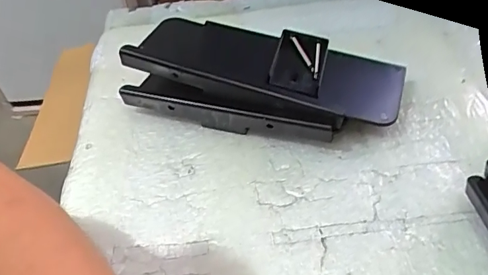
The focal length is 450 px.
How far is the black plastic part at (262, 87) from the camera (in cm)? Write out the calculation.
Opposite edges: (122, 64), (401, 96)
True span ≈ 21.8 cm
Apparent span = √((401 − 122)² + (96 − 64)²) = 281 px
Depth = focal length × true span ÷ apparent span = 450 × 21.8 ÷ 281 = 34.9 cm
